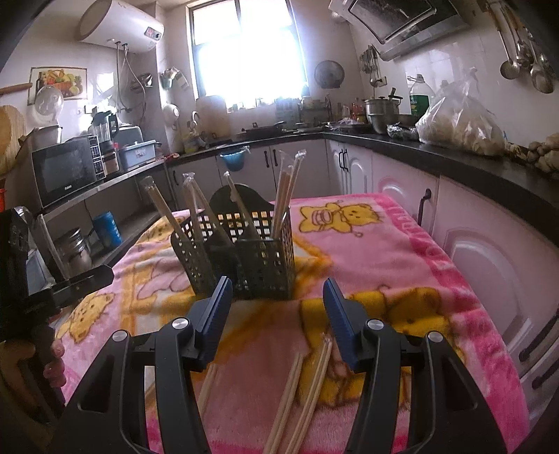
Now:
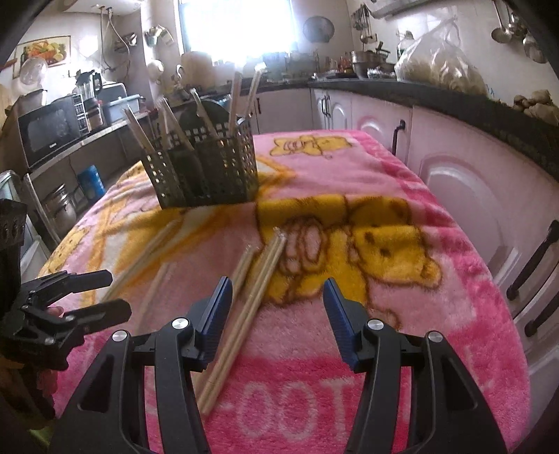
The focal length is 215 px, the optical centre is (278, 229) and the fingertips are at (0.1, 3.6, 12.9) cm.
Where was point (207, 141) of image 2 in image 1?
[247, 240]
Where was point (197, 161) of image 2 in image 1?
[236, 258]
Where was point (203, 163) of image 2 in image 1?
[243, 260]
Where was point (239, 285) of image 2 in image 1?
[294, 391]
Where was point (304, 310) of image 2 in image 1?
[353, 410]
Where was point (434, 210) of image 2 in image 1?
[461, 294]
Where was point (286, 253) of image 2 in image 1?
[334, 358]
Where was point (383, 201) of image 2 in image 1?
[418, 295]
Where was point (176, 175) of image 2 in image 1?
[211, 264]
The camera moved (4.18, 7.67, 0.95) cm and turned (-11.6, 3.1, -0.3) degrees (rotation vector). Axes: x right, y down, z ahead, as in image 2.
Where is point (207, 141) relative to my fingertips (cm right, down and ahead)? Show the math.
Same point in image 1: (247, 240)
Lens distortion: too large to triangulate
Depth by eye ≈ 25.7 cm
Right of the camera ≈ -9.4 cm
Down from the camera ≈ -11.7 cm
Offset = (right, down, depth) − fingertips = (-9.4, -11.7, 25.7) − (0.1, 3.6, 12.9) = (-9.5, -15.3, 12.8) cm
Between the fingers? no
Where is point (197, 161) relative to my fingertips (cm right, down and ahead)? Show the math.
Same point in image 1: (236, 258)
Lens distortion: too large to triangulate
Depth by eye ≈ 27.8 cm
Right of the camera ≈ -11.4 cm
Down from the camera ≈ -9.7 cm
Offset = (right, down, depth) − fingertips = (-11.4, -9.7, 27.8) − (0.1, 3.6, 12.9) = (-11.5, -13.3, 14.9) cm
Between the fingers? no
